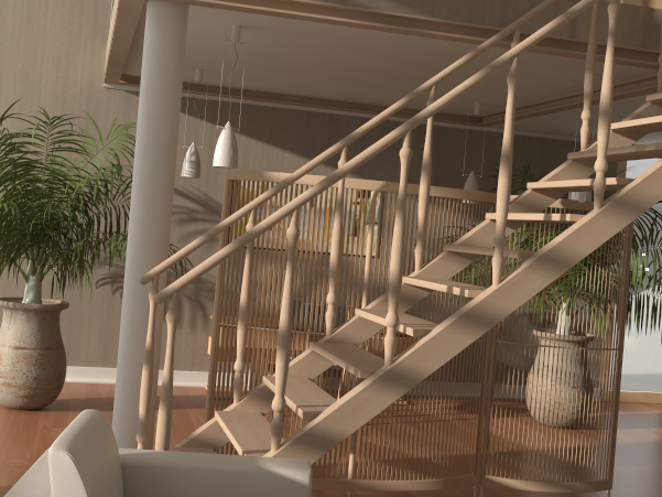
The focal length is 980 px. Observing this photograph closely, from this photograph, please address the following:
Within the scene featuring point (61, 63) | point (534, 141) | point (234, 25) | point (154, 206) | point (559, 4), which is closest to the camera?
point (154, 206)

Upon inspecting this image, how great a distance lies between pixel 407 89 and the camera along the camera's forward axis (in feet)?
24.0

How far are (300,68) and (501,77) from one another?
1392mm

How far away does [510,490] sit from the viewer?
551 centimetres

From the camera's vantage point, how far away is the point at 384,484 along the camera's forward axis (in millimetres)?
4912

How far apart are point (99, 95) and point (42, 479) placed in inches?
213

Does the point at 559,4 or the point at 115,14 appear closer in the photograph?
the point at 559,4

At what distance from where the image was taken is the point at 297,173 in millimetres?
4593

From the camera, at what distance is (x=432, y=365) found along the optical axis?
3.79 meters

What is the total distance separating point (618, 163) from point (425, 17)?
4.73 meters

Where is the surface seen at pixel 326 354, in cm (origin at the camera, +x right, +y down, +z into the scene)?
(-2, 46, 431)

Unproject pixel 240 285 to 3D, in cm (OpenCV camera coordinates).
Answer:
(-45, 19, 491)

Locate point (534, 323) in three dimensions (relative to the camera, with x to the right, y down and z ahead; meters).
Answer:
(1.85, 0.68, 8.88)

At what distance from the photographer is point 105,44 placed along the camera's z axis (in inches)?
309

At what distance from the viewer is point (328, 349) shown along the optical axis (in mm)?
4368

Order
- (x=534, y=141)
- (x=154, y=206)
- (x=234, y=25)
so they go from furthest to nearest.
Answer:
(x=534, y=141), (x=234, y=25), (x=154, y=206)

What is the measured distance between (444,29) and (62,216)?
121 inches

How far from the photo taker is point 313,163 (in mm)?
4611

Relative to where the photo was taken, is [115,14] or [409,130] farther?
[115,14]

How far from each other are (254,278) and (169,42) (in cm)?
122

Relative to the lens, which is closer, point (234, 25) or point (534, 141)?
point (234, 25)

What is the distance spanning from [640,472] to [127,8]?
13.8 feet

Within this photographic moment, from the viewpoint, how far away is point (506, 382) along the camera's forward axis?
8825 mm
